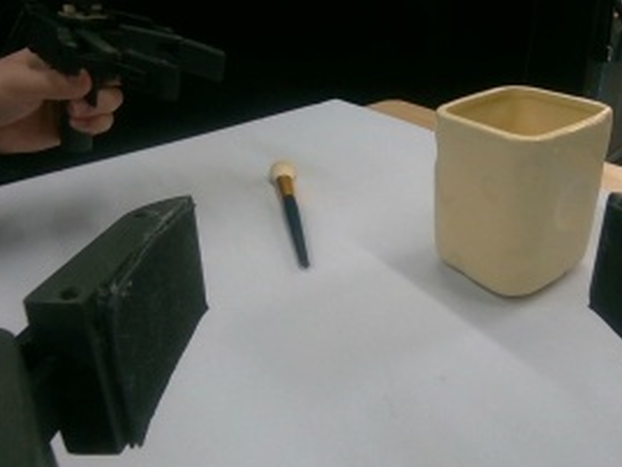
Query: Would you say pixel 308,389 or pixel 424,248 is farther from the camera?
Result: pixel 424,248
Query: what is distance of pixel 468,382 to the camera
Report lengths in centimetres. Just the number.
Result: 25.7
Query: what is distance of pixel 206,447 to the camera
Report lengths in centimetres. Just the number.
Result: 24.7
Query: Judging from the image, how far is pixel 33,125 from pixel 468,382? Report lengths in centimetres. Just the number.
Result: 39.0
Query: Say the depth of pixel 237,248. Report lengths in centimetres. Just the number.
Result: 40.7
